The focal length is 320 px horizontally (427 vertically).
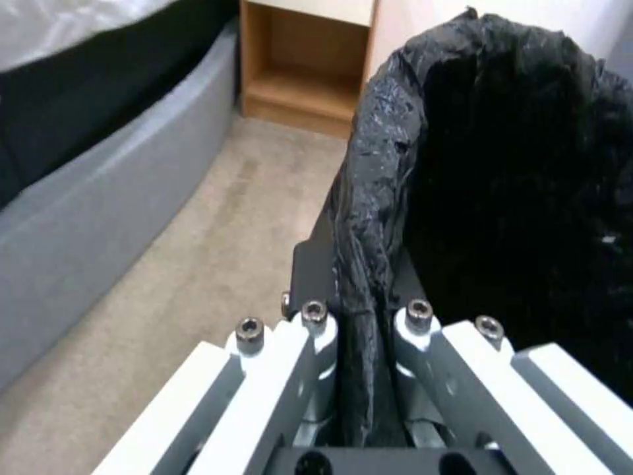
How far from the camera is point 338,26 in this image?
1.197 m

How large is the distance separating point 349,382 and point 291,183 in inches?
31.83

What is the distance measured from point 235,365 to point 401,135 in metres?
0.085

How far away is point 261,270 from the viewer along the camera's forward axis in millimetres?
677

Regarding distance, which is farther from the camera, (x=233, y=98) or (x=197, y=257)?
(x=233, y=98)

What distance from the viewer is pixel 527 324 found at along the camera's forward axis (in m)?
0.234

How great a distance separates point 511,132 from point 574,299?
10.7 cm

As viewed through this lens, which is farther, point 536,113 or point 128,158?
point 128,158

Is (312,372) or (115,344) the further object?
(115,344)

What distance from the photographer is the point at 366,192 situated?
4.32 inches

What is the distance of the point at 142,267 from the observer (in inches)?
25.20

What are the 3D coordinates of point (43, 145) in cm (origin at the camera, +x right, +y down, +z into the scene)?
(-39.7, -9.9, 46.2)

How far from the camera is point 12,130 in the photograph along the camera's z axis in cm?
41.9

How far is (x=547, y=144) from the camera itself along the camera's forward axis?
182 millimetres

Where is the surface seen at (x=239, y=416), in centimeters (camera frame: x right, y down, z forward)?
(-1.6, 2.7, 6.5)

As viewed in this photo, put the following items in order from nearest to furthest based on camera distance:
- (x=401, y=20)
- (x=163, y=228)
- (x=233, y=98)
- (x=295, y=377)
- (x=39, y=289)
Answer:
(x=295, y=377) < (x=39, y=289) < (x=163, y=228) < (x=233, y=98) < (x=401, y=20)

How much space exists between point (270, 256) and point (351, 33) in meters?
0.814

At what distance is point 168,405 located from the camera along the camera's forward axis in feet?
0.225

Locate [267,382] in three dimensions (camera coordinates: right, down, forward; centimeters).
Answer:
(-1.1, 2.5, 7.3)

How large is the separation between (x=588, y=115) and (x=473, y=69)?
0.228 feet

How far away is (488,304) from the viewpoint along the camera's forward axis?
0.792ft

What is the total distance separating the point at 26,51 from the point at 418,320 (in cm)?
52.3

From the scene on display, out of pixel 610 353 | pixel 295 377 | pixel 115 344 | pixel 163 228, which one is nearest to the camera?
pixel 295 377
